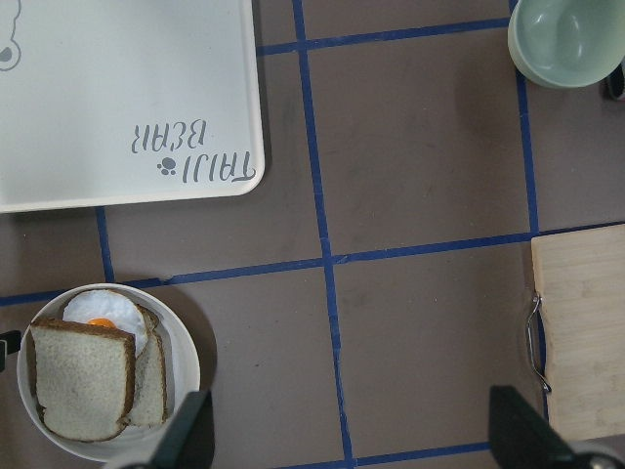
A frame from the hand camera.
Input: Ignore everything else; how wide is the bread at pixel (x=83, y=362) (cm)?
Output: 10.9 centimetres.
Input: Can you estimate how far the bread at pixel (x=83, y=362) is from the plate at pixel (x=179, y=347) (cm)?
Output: 9.7 centimetres.
